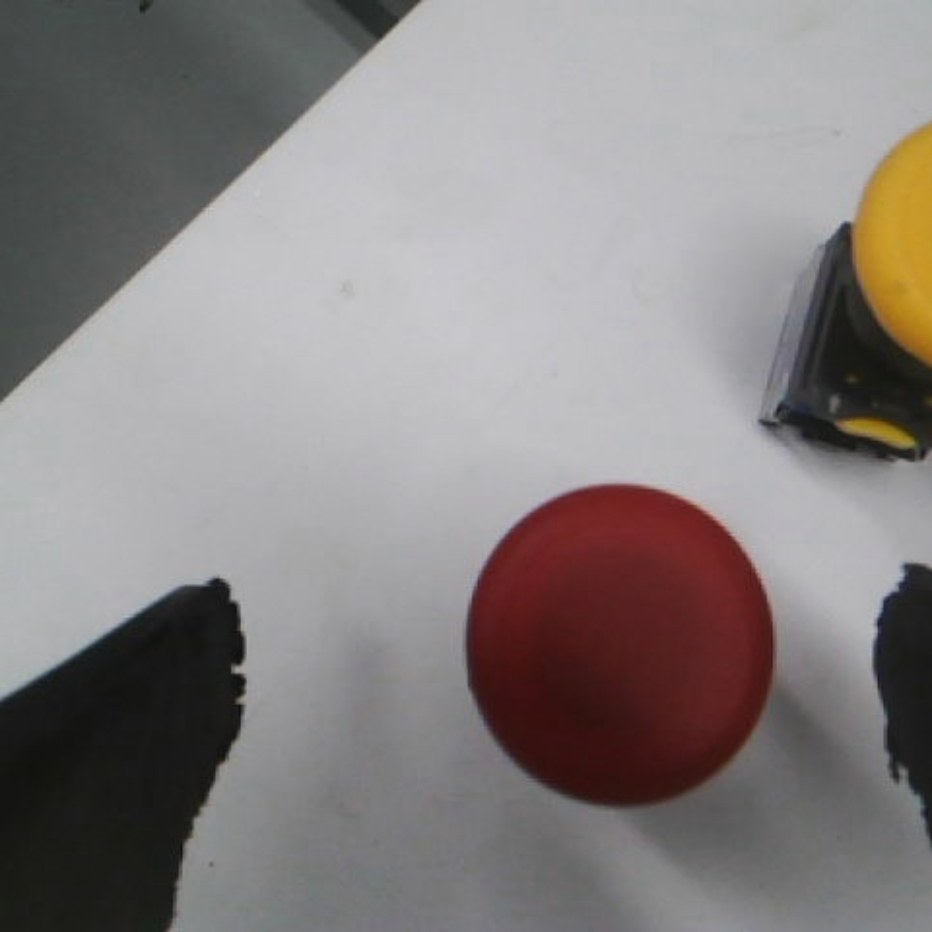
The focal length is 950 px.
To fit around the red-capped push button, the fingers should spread 1.5 in.
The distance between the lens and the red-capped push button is 4.6 in.
